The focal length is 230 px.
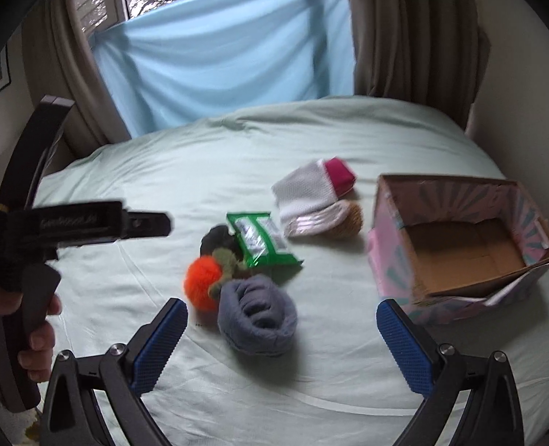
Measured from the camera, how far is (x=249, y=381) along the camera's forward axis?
197 mm

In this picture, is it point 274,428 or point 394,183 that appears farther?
point 394,183

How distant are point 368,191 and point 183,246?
1.080 ft

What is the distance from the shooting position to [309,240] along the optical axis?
317 millimetres

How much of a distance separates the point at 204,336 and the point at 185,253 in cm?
14.2

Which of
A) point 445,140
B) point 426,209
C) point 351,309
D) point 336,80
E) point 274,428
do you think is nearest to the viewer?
point 274,428

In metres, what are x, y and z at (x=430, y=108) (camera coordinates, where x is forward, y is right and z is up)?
(0.546, 0.521, 0.401)

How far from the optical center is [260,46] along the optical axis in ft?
2.334

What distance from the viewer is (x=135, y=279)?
1.012ft

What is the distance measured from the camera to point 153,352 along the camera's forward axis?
7.0 cm

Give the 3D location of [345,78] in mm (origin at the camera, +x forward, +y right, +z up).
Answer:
(786, 301, 633)

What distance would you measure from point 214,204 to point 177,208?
82 millimetres

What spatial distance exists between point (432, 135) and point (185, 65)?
0.988 meters

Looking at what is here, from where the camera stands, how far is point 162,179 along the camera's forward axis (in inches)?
19.84

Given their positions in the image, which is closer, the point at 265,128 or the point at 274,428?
the point at 274,428

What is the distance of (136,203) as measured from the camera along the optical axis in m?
0.454

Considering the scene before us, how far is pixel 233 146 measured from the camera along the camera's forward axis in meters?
0.551
